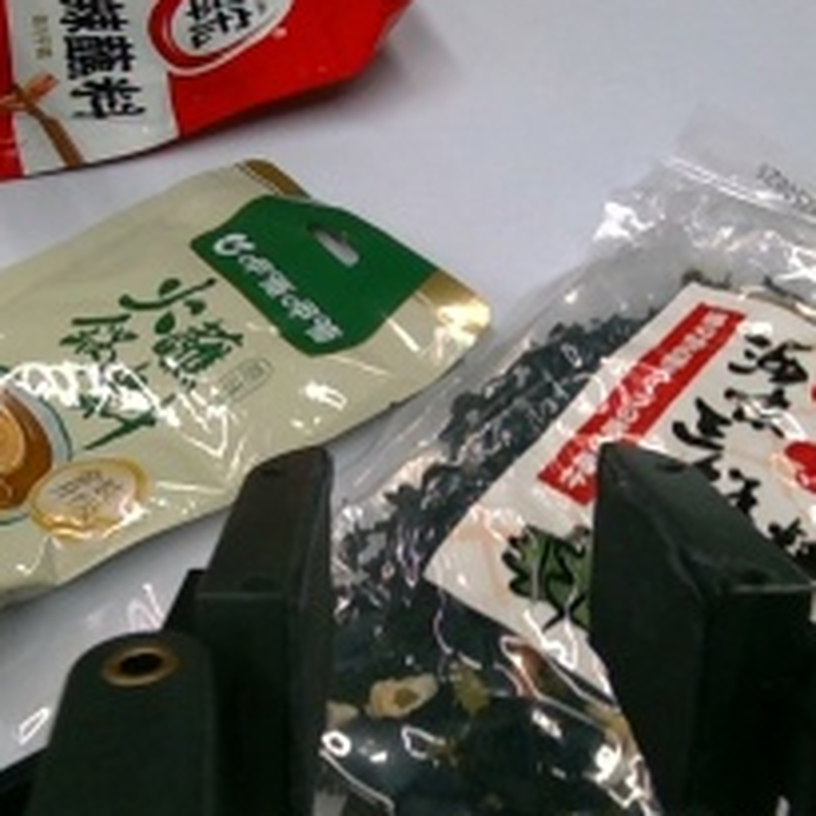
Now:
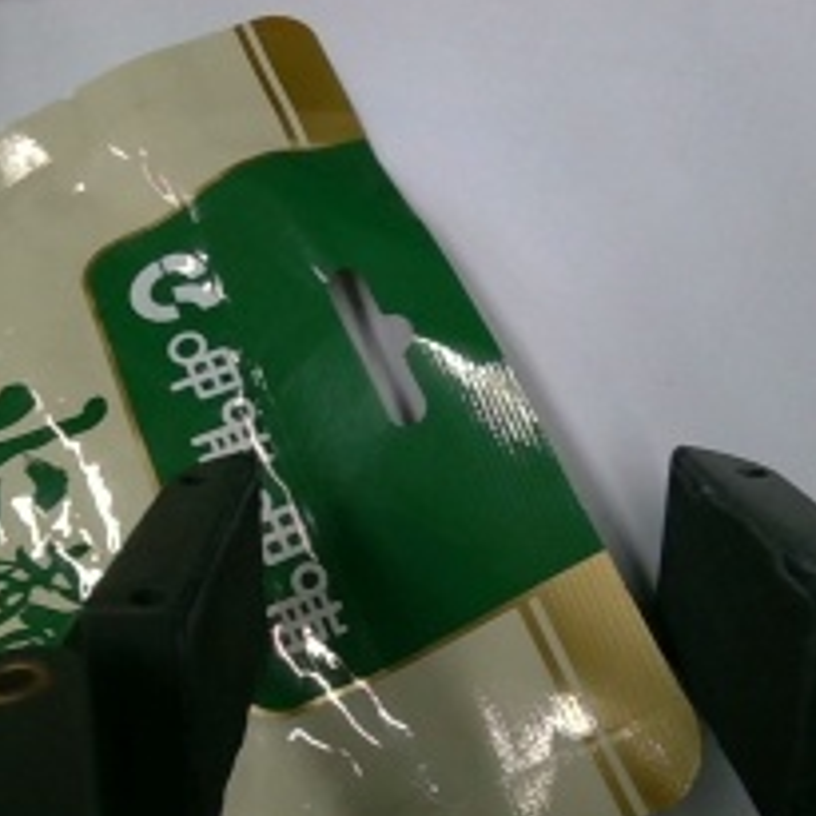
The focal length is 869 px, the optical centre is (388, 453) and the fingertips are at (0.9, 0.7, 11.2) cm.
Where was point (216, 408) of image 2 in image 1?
[267, 275]
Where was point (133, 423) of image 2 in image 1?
[230, 284]
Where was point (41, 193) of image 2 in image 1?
[158, 223]
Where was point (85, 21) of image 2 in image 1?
[157, 173]
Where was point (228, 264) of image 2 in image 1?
[257, 234]
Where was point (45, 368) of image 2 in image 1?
[181, 272]
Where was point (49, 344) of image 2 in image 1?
[180, 266]
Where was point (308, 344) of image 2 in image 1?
[300, 251]
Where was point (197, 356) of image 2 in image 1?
[252, 261]
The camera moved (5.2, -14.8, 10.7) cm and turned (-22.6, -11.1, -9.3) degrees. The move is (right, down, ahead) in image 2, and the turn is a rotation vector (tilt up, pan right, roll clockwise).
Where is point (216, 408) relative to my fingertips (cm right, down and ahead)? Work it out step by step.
Match in image 1: (267, 275)
Lens distortion: small
With the camera's turn undone = (267, 275) rotated by (22.6, 11.1, 9.3) degrees = (499, -141)
Disparity in y = -141 − 408 = -549 px
Pixels from centre = -141 − 453 = -594 px
Depth = (focal length × move down − pixels from centre × move ahead) / disparity = (869 × (-14.8) − (-594) × 10.7) / (-549) = (-12861.2 − (-6355.8)) / (-549) = -6505.4 / (-549) = 11.8 cm
Right of the camera = (x − centre x) × depth / focal length = (216 − 388) × 11.8 / 869 = -2.3 cm
Down from the camera = (y − centre y) × depth / focal length = (408 − 453) × 11.8 / 869 = -0.6 cm
From the fingertips = (right, down, depth) − fingertips = (-2.3, -0.6, 11.8) − (0.9, 0.7, 11.2) = (-3.2, -1.3, 0.6) cm
Would closing now pinch that exact spot? maybe
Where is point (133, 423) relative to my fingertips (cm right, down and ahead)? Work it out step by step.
Match in image 1: (230, 284)
Lens distortion: small
With the camera's turn undone = (230, 284) rotated by (22.6, 11.1, 9.3) degrees = (454, -133)
Disparity in y = -133 − 423 = -556 px
Pixels from centre = -133 − 453 = -586 px
Depth = (focal length × move down − pixels from centre × move ahead) / disparity = (869 × (-14.8) − (-586) × 10.7) / (-556) = (-12861.2 − (-6270.2)) / (-556) = -6591 / (-556) = 11.9 cm
Right of the camera = (x − centre x) × depth / focal length = (133 − 388) × 11.9 / 869 = -3.5 cm
Down from the camera = (y − centre y) × depth / focal length = (423 − 453) × 11.9 / 869 = -0.4 cm
From the fingertips = (right, down, depth) − fingertips = (-3.5, -0.4, 11.9) − (0.9, 0.7, 11.2) = (-4.4, -1.1, 0.7) cm
Would closing now pinch that exact spot? maybe
